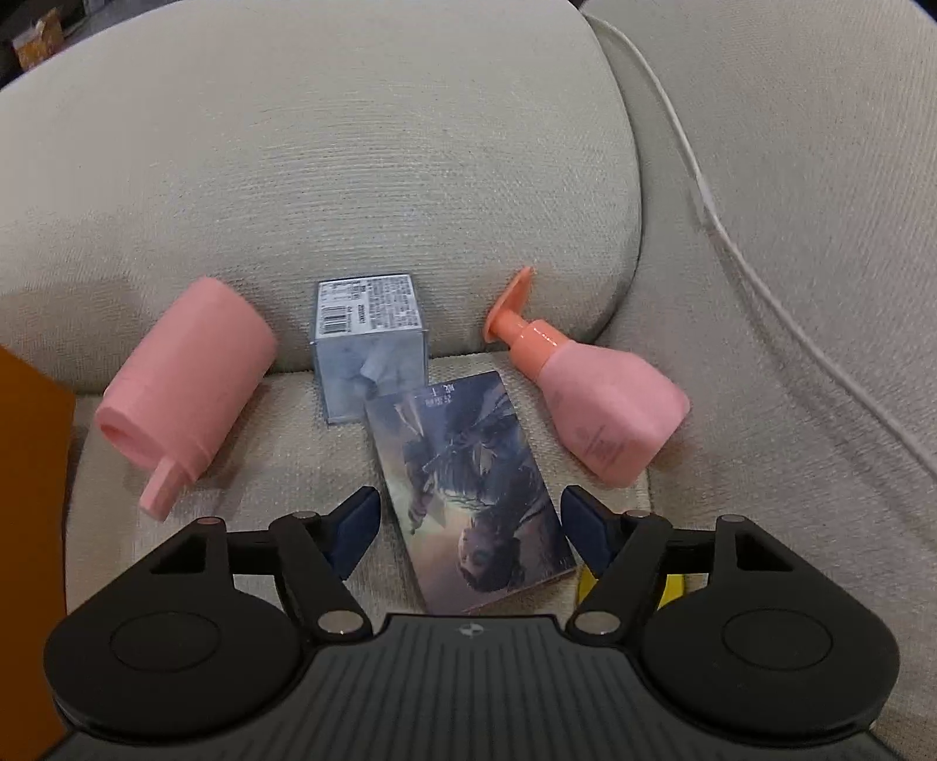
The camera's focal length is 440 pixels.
- what length is the picture box seen at [469, 492]
Answer in centimeters.
= 7.9
- please estimate depth for the sofa seen at [363, 176]
Answer in centimeters.
= 17.9
- Compute the depth of the small grey cube box seen at [369, 352] in camera coordinates. Answer in centimeters.
= 16.8
- Where in the image can you see a pink pump bottle?
= [604, 404]
